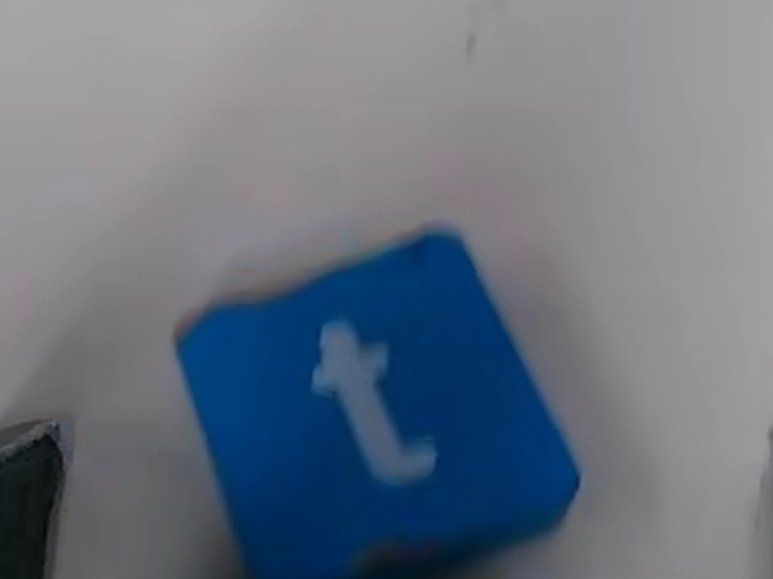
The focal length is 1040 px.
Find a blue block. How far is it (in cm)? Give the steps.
Pixel: (378, 420)
Opposite edges: (218, 475), (525, 368)
Size in the image = √((525 - 218)² + (475 - 368)²) = 325 px
True size ≈ 3.0 cm
Distance = focal length · true size / size in the image = 1040 · 3.0 / 325 = 9.6 cm
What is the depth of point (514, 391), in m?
0.09
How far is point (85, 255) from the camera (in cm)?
11.9
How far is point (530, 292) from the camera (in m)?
0.11
